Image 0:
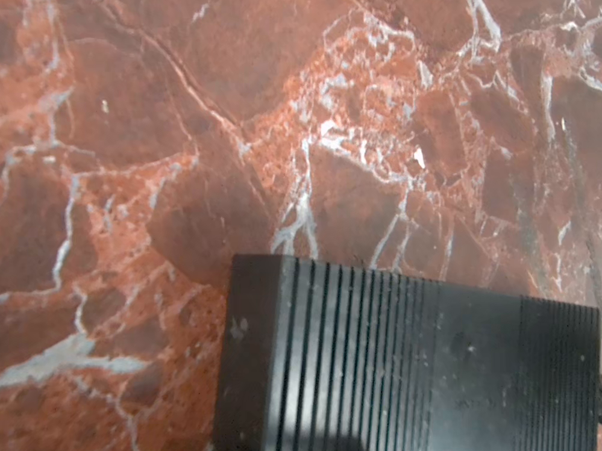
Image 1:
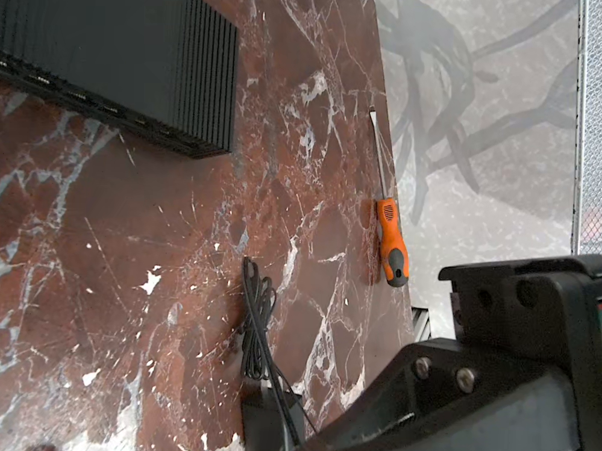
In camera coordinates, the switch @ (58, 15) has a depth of 146 mm.
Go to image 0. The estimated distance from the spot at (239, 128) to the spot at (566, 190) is 170 mm.
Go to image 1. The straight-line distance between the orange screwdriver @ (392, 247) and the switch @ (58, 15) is 396 mm.
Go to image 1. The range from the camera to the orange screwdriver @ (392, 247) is 478 mm.
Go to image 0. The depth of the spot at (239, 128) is 113 mm.
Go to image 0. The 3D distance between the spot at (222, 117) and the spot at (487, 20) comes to 129 mm.
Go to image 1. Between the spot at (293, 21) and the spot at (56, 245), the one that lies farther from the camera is the spot at (293, 21).
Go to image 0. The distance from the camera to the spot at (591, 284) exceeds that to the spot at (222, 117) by 96 mm.
